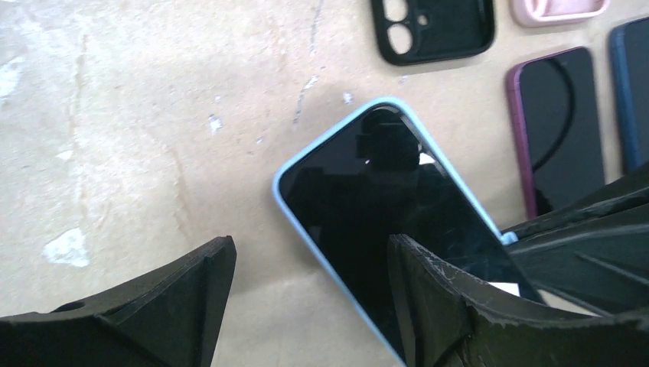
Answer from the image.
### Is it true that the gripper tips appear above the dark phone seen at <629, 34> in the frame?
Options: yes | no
no

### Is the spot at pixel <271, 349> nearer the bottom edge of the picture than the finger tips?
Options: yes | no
yes

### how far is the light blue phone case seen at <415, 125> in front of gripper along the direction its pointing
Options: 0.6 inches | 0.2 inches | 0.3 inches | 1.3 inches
1.3 inches

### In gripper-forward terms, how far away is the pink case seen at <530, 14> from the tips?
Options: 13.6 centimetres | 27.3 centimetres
13.6 centimetres

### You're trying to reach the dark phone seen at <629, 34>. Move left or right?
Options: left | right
right

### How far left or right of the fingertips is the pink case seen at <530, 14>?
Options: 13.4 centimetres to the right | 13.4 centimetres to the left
13.4 centimetres to the right

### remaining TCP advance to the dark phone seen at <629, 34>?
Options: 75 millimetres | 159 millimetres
159 millimetres

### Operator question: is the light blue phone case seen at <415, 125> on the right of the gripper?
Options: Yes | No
Yes

